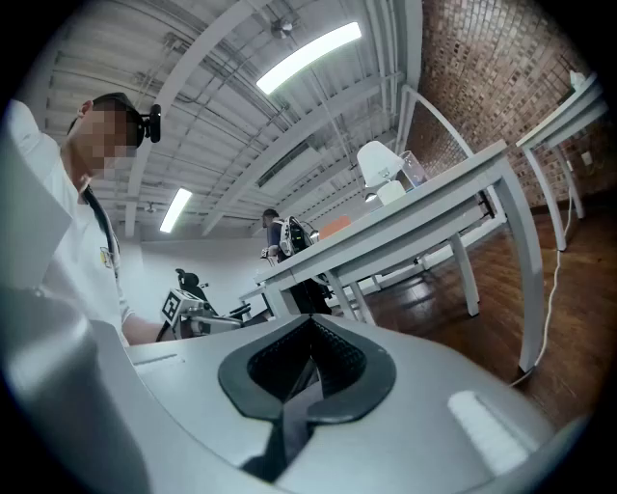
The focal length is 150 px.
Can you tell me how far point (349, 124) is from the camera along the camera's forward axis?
2.521 meters

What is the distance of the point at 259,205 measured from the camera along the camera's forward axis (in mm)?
4238

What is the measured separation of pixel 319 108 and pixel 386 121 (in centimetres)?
199.7

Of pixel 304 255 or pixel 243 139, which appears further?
pixel 243 139

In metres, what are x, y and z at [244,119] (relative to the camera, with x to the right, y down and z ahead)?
(-0.981, -1.859, 1.675)

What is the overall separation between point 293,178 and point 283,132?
1.094 metres

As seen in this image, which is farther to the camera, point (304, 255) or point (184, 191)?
point (184, 191)

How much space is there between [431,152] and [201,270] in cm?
597.8

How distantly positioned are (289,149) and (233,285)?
12.382 feet

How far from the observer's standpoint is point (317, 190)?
4619mm

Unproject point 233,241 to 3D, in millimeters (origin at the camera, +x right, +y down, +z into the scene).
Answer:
(-2525, -53, 4502)

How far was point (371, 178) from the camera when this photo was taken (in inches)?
24.79

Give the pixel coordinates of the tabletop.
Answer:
(395, 214)

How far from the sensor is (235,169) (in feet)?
8.331

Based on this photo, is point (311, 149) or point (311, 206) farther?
point (311, 206)

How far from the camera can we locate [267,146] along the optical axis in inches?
94.31

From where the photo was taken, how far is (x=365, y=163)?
63.0 centimetres

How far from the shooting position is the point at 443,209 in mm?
237
